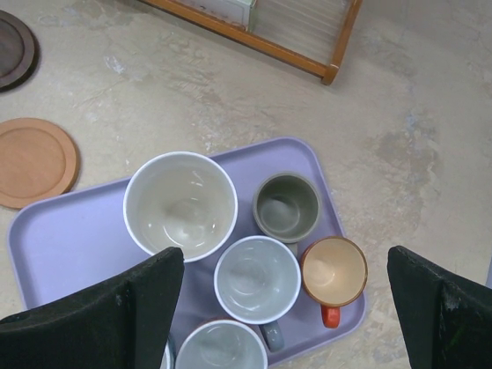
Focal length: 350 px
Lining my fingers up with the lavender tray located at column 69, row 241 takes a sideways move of 20.7 centimetres left.
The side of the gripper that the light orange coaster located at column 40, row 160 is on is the left.
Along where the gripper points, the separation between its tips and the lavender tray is 10.4 centimetres.
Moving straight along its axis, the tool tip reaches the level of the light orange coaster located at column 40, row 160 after 16.7 centimetres.
